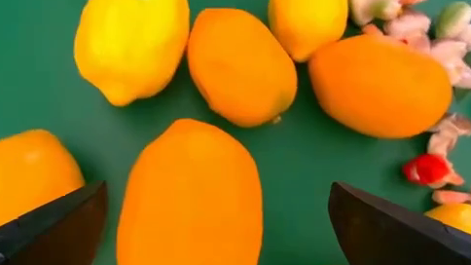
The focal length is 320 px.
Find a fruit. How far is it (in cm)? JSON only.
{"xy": [191, 224], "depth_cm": 13.4}
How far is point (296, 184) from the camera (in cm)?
20.4
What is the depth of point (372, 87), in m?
0.17
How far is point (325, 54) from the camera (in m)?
0.19
